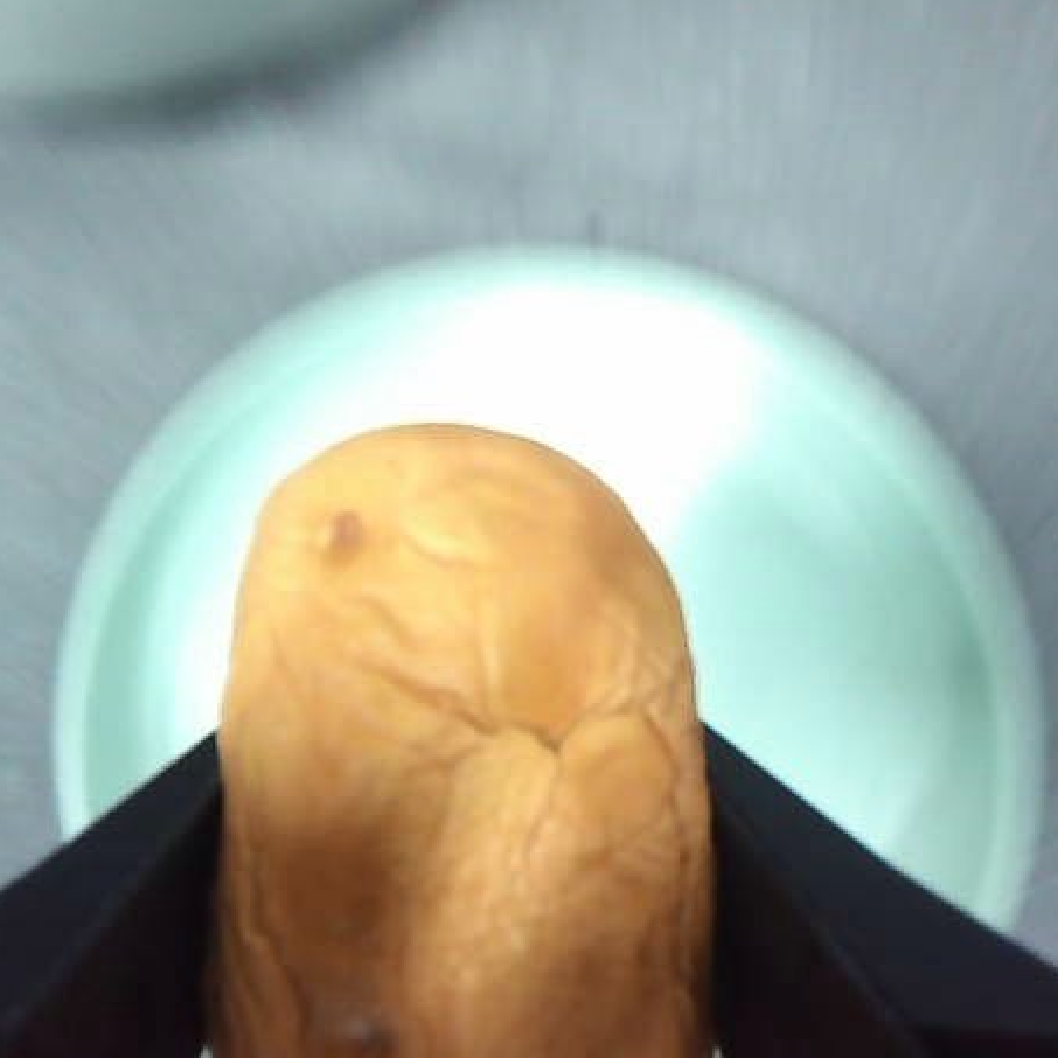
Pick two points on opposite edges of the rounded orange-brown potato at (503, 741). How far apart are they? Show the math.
Real size ≈ 4.5 cm
Opposite edges: (220, 741), (699, 741)
Size in pixels = 699 − 220 = 479 px
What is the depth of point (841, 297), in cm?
26.4
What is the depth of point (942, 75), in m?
0.278
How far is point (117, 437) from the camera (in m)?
0.273
